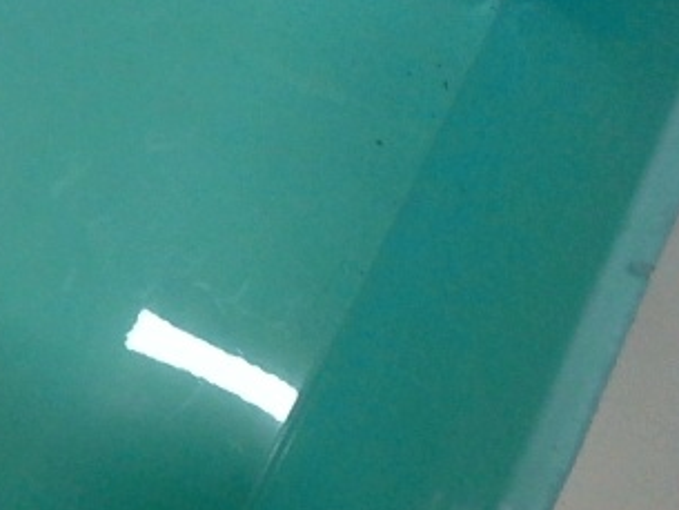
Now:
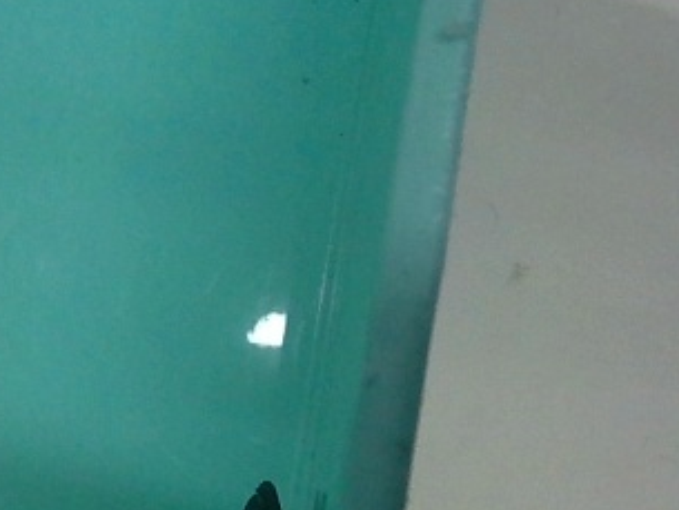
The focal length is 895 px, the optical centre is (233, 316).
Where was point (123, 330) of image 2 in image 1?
[99, 394]
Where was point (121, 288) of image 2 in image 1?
[102, 355]
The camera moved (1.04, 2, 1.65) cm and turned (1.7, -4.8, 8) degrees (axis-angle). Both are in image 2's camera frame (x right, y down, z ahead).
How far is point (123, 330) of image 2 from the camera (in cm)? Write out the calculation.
Match in image 1: (99, 394)
Lens distortion: small
Corrected for the turn = (99, 394) rotated by (-1.7, 4.8, -8) degrees = (188, 433)
Shift in y = 433 − 330 = 103 px
Pixels from centre = 433 − 316 = 117 px
Depth = (focal length × move down − pixels from centre × move ahead) ÷ shift = (895 × 2 − 117 × 1.65) ÷ 103 = (1790 − 193.05) ÷ 103 = 1596.95 ÷ 103 = 15.5 cm
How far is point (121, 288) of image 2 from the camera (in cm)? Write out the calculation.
Match in image 1: (102, 355)
Lens distortion: small
Corrected for the turn = (102, 355) rotated by (-1.7, 4.8, -8) degrees = (186, 394)
Shift in y = 394 − 288 = 106 px
Pixels from centre = 394 − 316 = 78 px
Depth = (focal length × move down − pixels from centre × move ahead) ÷ shift = (895 × 2 − 78 × 1.65) ÷ 106 = (1790 − 128.7) ÷ 106 = 1661.3 ÷ 106 = 15.7 cm
